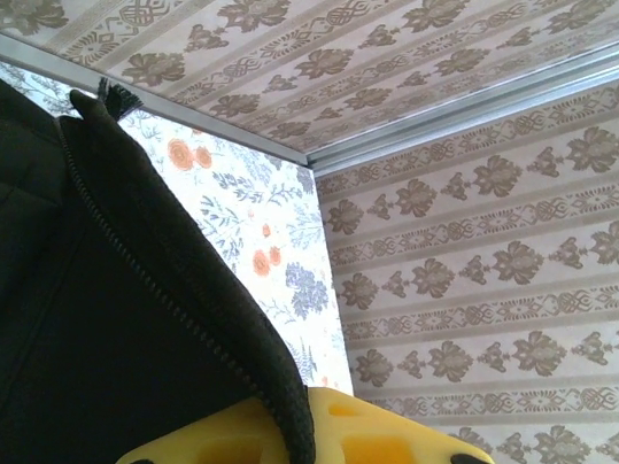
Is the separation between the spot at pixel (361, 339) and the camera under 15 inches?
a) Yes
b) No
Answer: b)
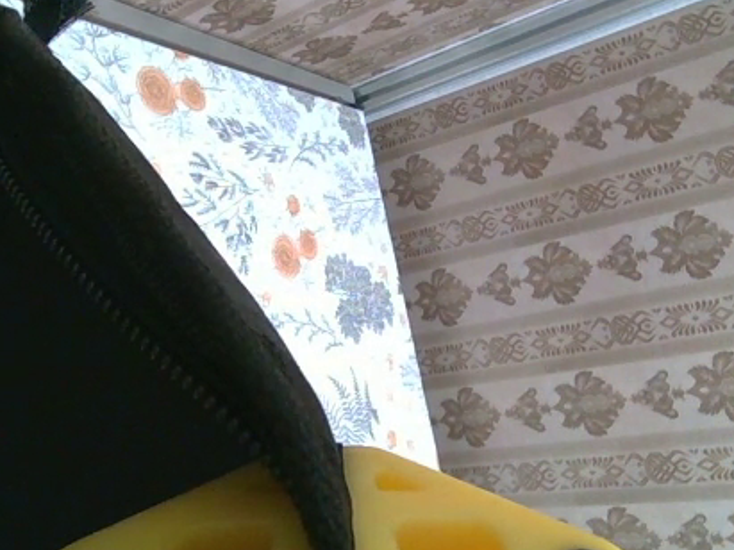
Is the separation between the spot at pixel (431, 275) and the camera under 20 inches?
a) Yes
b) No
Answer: b)
